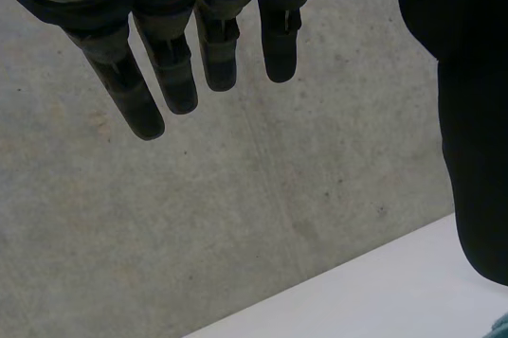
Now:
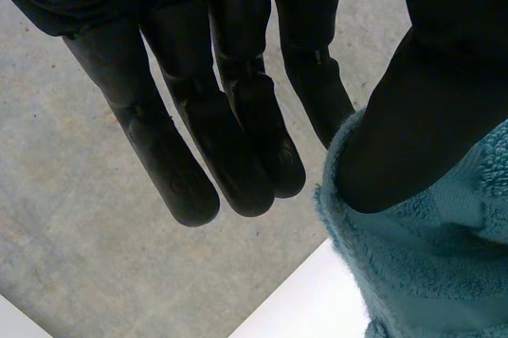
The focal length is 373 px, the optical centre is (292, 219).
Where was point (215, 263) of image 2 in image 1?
[138, 291]
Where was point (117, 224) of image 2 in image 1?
[57, 221]
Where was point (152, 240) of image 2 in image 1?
[85, 248]
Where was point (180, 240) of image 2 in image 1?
[113, 258]
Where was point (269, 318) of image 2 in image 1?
out of view
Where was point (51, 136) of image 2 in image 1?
[27, 115]
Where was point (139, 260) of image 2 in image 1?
[64, 263]
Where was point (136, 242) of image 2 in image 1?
[69, 245]
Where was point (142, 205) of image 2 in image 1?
[90, 213]
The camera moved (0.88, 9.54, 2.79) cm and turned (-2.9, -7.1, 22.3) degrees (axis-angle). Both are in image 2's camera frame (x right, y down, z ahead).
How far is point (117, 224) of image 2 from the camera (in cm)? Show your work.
Same point in image 1: (57, 221)
Lens distortion: small
Without the rotation = (57, 221) rotated by (2.9, 7.1, -22.3) degrees = (130, 278)
Shift in y = 278 − 224 = 54 px
Pixels from centre = 278 − 219 = 59 px
Depth = (focal length × move down − pixels from centre × move ahead) ÷ shift = (373 × 9.54 − 59 × 2.79) ÷ 54 = (3558.42 − 164.61) ÷ 54 = 3393.81 ÷ 54 = 62.8 cm
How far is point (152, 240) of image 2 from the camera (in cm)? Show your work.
Same point in image 1: (85, 248)
Lens distortion: small
Without the rotation = (85, 248) rotated by (2.9, 7.1, -22.3) degrees = (163, 292)
Shift in y = 292 − 240 = 52 px
Pixels from centre = 292 − 219 = 73 px
Depth = (focal length × move down − pixels from centre × move ahead) ÷ shift = (373 × 9.54 − 73 × 2.79) ÷ 52 = (3558.42 − 203.67) ÷ 52 = 3354.75 ÷ 52 = 64.5 cm
